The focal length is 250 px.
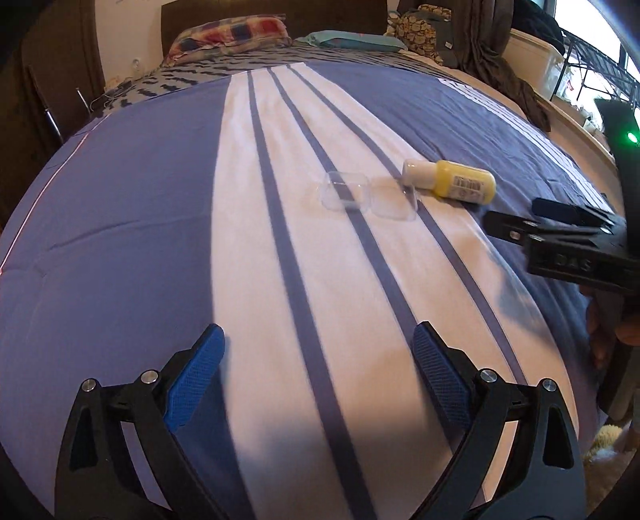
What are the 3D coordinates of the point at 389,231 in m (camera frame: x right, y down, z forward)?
(0.046, -0.019, 0.162)

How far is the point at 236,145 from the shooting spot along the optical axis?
0.768 feet

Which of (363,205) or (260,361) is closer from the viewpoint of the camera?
(260,361)

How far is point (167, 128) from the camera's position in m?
0.280

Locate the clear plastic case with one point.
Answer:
[366,195]

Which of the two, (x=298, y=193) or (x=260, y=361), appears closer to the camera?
(x=260, y=361)

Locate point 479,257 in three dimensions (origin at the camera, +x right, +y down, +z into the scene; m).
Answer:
(0.112, -0.001, 0.149)

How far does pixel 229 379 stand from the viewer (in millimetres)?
104

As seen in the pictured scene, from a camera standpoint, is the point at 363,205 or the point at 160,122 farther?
the point at 160,122

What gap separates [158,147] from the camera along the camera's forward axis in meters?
0.243

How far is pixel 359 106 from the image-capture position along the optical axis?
30.5 centimetres

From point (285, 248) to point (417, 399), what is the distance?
0.114m

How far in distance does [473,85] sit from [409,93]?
0.748 meters

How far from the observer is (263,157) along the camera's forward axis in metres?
0.216

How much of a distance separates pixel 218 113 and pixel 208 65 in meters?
0.786

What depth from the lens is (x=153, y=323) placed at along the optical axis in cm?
11.7

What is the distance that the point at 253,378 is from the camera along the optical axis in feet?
0.345

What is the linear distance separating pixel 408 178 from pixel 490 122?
1.430 feet
